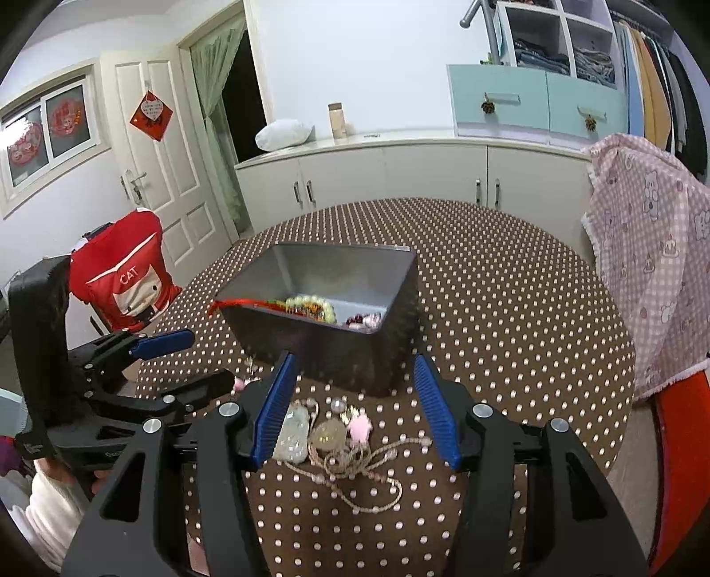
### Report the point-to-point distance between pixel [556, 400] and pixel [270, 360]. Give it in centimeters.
22.7

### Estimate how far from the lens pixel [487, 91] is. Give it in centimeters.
68.6

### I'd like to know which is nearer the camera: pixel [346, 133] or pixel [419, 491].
pixel [419, 491]

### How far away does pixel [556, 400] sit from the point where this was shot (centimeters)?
14.5

